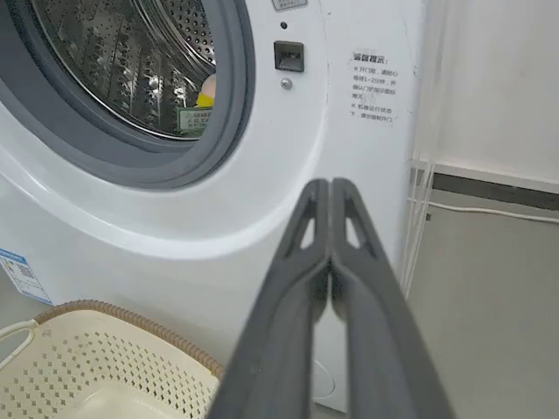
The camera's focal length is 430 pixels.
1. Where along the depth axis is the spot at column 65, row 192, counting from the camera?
55.1 cm
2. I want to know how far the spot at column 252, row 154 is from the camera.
39.8 cm
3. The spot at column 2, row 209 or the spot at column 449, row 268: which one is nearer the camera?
the spot at column 2, row 209
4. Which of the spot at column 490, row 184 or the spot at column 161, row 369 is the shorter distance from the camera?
the spot at column 161, row 369
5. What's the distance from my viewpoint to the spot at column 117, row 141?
53.4 cm
